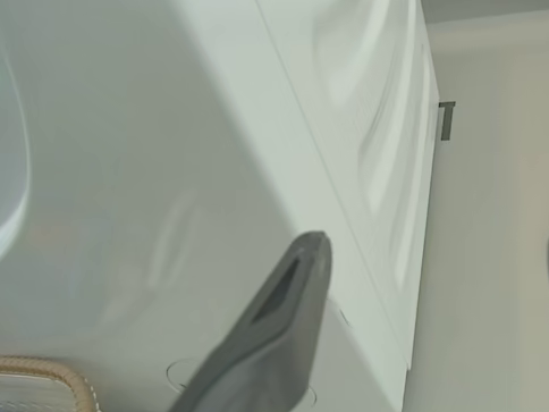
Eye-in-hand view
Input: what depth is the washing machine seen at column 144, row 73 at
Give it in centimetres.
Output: Roughly 22.1 centimetres from the viewpoint.
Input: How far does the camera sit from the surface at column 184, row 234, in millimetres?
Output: Roughly 294 millimetres from the viewpoint.
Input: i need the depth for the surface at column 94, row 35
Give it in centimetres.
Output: It's roughly 21.4 centimetres from the lens.
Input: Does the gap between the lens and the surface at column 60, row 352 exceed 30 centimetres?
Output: yes
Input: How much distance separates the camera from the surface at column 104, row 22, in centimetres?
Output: That's 20.9 centimetres.
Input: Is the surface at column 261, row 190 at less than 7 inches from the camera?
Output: no
